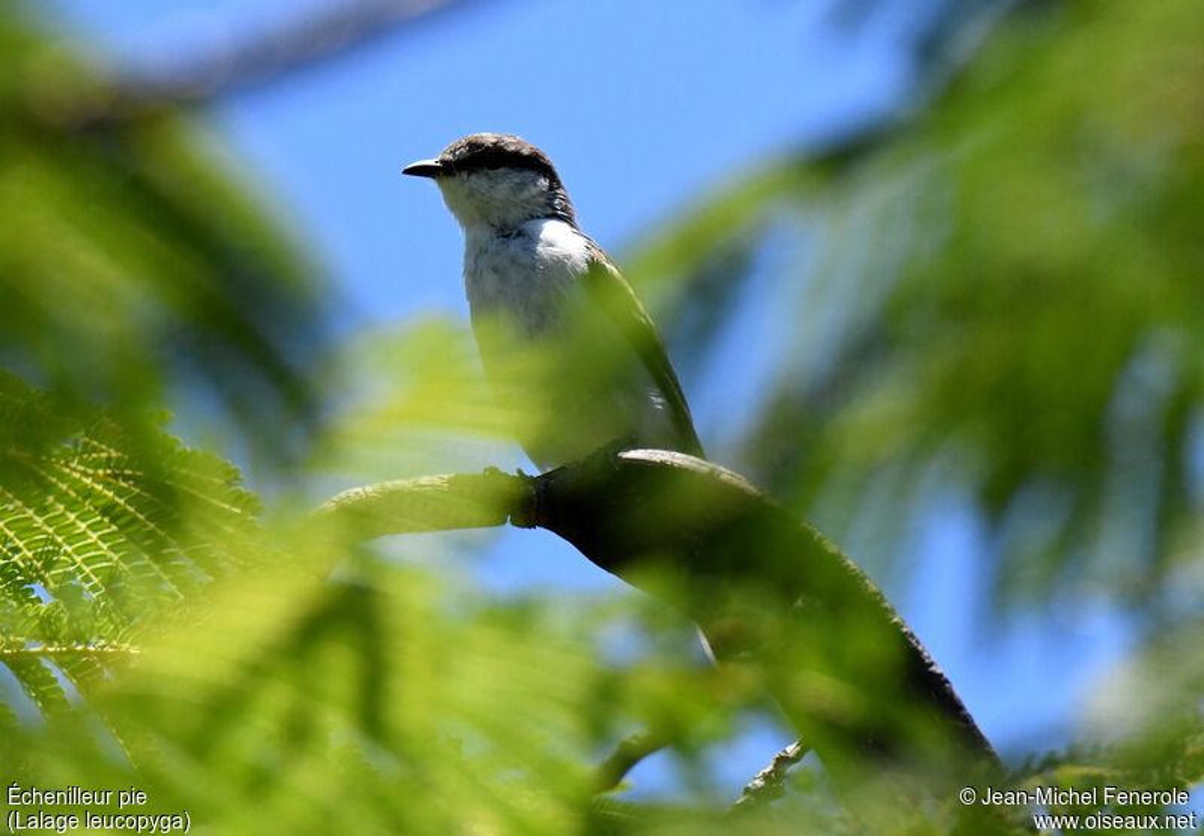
Give the depth of the branch at pixel 729,595 relative to the camera. Roughly is fine. Tell me briefly. Estimated at 499 mm.
